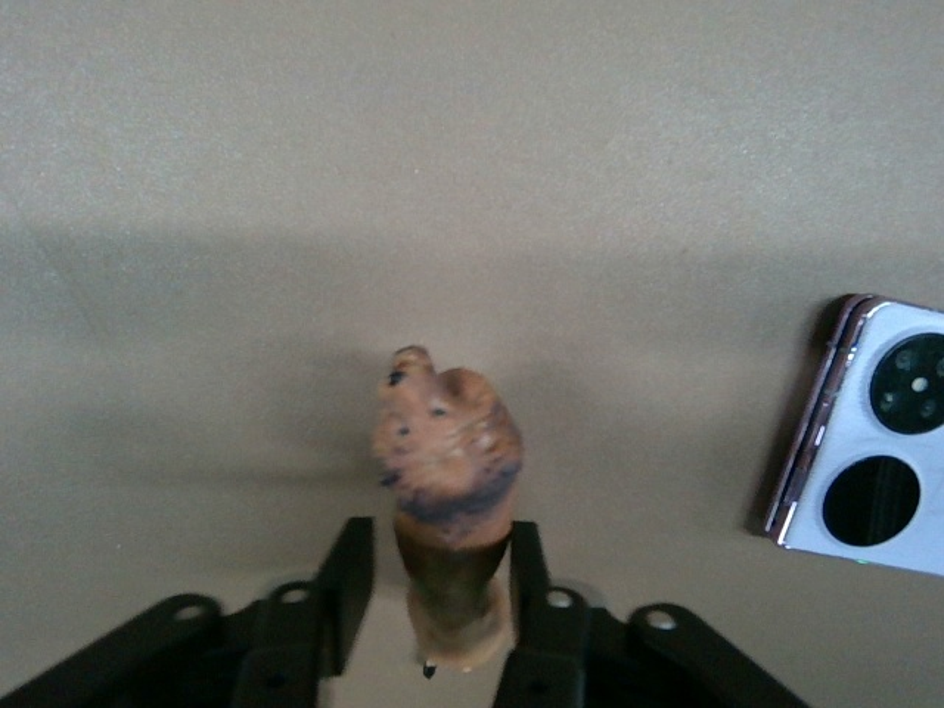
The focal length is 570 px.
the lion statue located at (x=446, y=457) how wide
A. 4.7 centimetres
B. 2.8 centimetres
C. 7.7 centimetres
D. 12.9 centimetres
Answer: B. 2.8 centimetres
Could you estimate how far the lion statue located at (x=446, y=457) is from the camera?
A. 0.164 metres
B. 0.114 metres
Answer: B. 0.114 metres
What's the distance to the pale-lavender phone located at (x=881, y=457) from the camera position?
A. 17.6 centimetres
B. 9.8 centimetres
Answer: A. 17.6 centimetres
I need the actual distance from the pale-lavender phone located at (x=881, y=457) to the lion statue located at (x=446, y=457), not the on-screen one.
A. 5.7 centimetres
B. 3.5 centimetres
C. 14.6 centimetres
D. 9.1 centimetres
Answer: C. 14.6 centimetres
